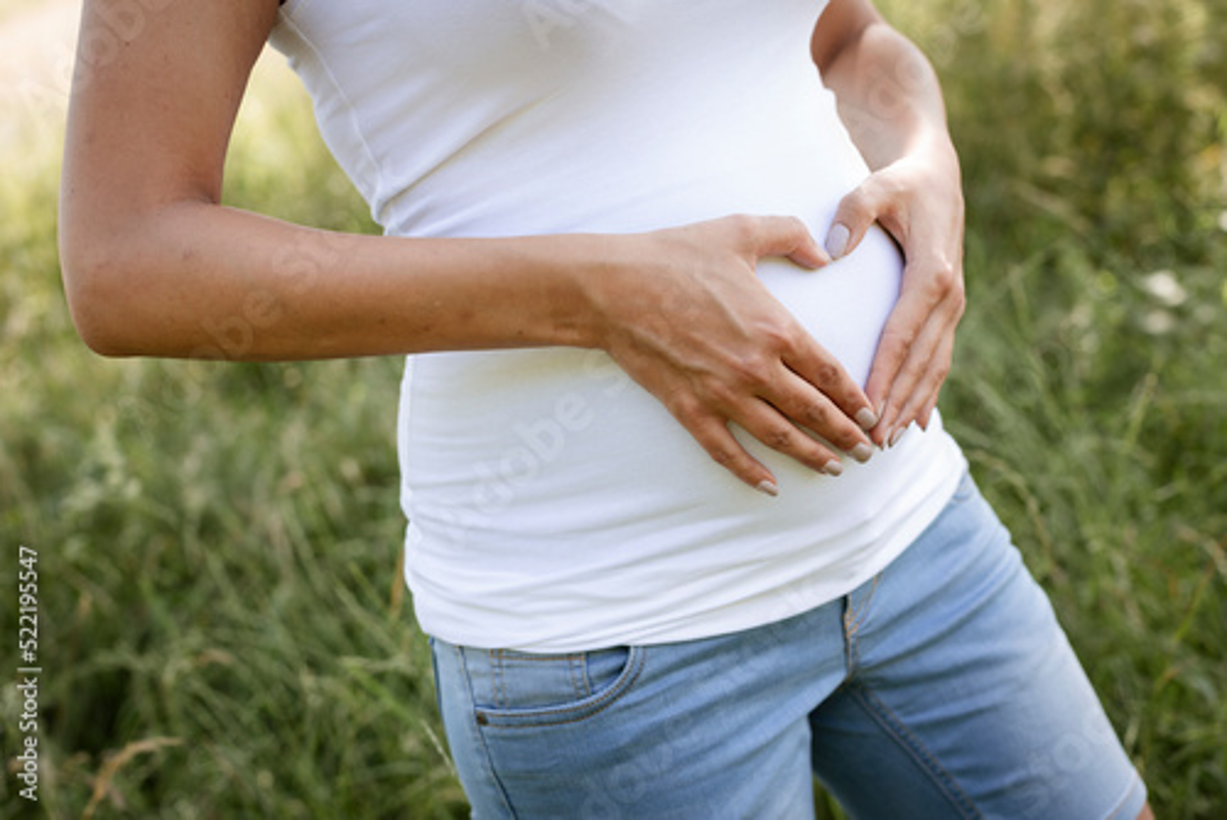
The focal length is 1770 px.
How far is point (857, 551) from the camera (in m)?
0.971
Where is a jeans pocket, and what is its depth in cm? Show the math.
Location: (548, 683)
Edge pixels: (472, 691), (641, 671)
Apparent size = sqrt((641 - 472)^2 + (691 - 671)^2) = 170 px
Physical size: about 9.0 cm
Depth = focal length * physical size / apparent size = 1770 * 9.0 / 170 = 93.7 cm
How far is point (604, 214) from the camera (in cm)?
92.7
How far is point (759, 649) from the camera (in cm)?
95.5
